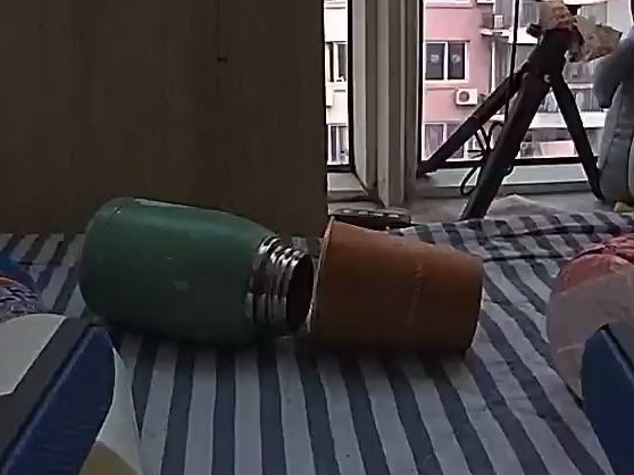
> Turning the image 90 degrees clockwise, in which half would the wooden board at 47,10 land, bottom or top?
top
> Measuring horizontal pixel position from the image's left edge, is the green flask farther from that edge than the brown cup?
no
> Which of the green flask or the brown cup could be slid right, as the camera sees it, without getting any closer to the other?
the brown cup
